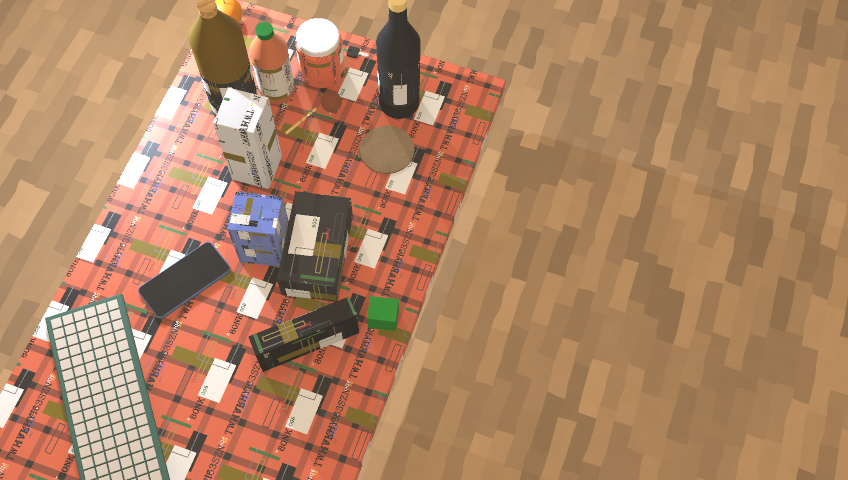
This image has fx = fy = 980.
distance camera the bottle at x=398, y=63
Answer in m. Digits only.
1.66

Camera-to-keyboard at x=105, y=393 range (m)? Digits only.
1.57

I need the actual distance from the keyboard at x=105, y=393 to the spot at x=273, y=241, not the on-screen one. Answer in m. Digits only.
0.36

What's the range from the camera to the box at x=248, y=137 (m)? Digits only.
1.60

What distance is the spot at x=293, y=114 from the camera at (m)? Digits only.
1.82

What depth does the camera see the block at x=383, y=313 at (m)? Digits only.
1.61

The spot at x=175, y=263 — depth (m)? Digits only.
1.68

How far does the spot at x=268, y=261 lie from the point of view of this shot (m)? Digits only.
1.67

